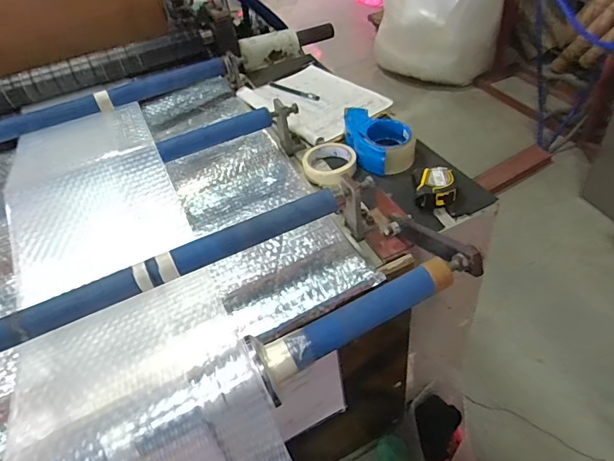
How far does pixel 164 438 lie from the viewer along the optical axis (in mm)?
416

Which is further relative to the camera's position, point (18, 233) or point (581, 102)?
point (581, 102)

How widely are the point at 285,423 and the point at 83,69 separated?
84.2 centimetres

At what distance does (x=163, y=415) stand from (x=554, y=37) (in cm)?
268.4

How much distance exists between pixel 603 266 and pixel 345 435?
3.212 feet

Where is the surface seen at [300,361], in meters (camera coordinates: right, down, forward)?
(-0.006, 0.131, 0.448)

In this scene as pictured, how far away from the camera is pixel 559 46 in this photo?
2312mm

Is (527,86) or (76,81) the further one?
(527,86)

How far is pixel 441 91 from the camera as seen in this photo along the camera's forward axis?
7.663ft

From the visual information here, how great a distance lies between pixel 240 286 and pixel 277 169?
0.852ft

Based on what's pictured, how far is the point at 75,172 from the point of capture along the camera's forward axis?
716 millimetres

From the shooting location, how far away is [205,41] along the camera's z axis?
1.067 metres

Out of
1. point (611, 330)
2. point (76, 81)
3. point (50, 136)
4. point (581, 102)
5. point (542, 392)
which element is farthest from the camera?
point (581, 102)

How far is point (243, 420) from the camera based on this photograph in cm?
43.5

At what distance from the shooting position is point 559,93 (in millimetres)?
1955

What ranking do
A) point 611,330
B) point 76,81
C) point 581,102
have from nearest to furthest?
point 76,81 → point 611,330 → point 581,102

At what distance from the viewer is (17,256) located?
2.046 feet

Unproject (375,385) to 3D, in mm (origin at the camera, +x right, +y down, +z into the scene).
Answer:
(141, 318, 910)

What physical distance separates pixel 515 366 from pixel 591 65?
157.1 centimetres

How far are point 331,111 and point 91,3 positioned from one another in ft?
2.027

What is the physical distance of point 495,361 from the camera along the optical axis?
123.8cm

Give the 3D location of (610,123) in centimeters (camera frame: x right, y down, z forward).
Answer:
(114.2, -40.1, 162.1)

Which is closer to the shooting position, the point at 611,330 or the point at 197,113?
the point at 197,113
